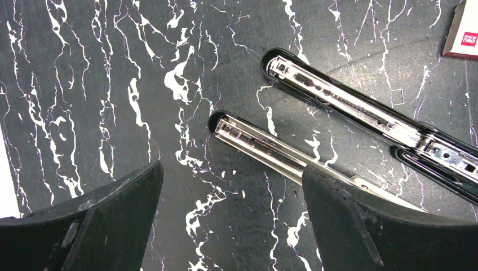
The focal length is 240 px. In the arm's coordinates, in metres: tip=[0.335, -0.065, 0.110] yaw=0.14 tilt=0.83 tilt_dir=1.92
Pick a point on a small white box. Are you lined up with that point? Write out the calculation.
Small white box: at (462, 39)
Where the gripper would land, going straight down: (250, 151)
Error right in the picture ≈ 0.162 m
Error up in the picture ≈ 0.090 m
Picture right, in the arm's axes = (cos(yaw), sin(yaw)) = (cos(0.14), sin(0.14)) = (0.990, 0.140)
Picture up, in the arm's axes = (-sin(yaw), cos(yaw)) = (-0.140, 0.990)
Move = error right · picture right + error up · picture up = 0.162 · (0.990, 0.140) + 0.090 · (-0.140, 0.990) = (0.148, 0.112) m
New position = tip + move = (0.335, -0.065) + (0.148, 0.112) = (0.483, 0.047) m
Distance to move = √(0.148² + 0.112²) = 0.186 m
Lined up (within 0.02 m)? 0.186 ≥ 0.02, so no
